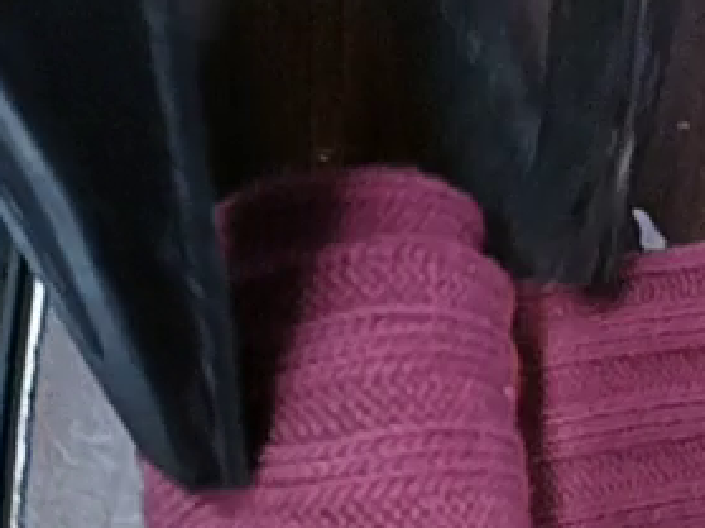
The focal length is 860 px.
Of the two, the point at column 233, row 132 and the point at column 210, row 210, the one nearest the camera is the point at column 210, row 210.
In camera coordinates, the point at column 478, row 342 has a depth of eight centimetres.
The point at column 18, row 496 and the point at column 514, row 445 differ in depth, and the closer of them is the point at column 514, row 445.
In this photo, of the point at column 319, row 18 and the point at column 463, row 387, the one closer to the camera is the point at column 463, row 387.
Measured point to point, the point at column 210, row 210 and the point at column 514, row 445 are four centimetres apart.
